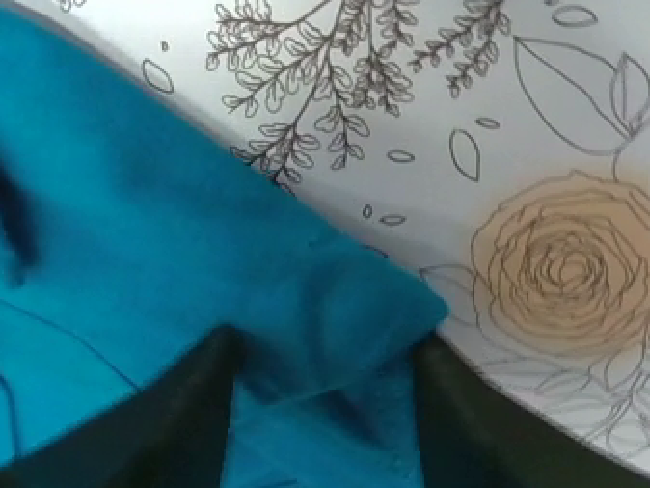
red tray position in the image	Not in frame
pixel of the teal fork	No teal fork in view
